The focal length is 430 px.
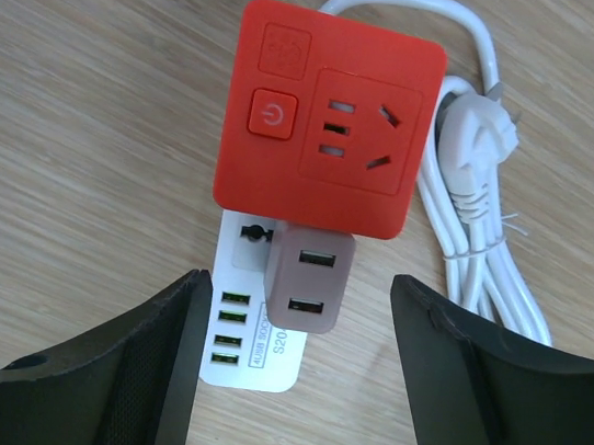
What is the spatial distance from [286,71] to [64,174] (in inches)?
5.47

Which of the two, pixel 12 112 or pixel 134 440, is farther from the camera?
pixel 12 112

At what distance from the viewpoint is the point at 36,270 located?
215mm

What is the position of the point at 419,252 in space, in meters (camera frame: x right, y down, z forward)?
(0.066, 0.016, 0.231)

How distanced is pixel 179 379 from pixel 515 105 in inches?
8.03

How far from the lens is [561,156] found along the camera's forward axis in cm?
22.5

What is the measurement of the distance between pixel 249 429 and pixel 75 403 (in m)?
0.207

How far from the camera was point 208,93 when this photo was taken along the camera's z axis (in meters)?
0.203

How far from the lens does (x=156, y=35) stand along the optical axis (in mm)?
195

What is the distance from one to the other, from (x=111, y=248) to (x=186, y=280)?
102 millimetres

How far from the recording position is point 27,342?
0.223m

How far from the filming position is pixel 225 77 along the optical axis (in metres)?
0.202

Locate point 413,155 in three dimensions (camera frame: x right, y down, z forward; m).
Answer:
(0.035, -0.020, 0.127)

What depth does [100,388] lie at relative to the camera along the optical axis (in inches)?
2.76

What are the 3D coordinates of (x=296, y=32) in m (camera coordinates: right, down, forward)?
(0.000, -0.052, 0.118)

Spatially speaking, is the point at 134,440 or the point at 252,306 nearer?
the point at 134,440

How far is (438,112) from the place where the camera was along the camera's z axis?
190 mm

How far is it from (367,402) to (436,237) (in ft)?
0.349

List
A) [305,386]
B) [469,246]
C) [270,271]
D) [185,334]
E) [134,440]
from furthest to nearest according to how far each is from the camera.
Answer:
[305,386]
[469,246]
[270,271]
[185,334]
[134,440]

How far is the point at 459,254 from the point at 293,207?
120 mm

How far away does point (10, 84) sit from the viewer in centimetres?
19.5

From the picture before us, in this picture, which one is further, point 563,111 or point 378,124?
point 563,111

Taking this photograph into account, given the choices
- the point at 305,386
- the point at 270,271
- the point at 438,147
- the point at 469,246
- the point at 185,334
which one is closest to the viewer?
the point at 185,334
